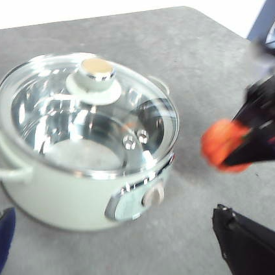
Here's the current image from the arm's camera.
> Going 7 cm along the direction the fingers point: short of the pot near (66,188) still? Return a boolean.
true
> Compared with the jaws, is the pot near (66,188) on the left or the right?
left
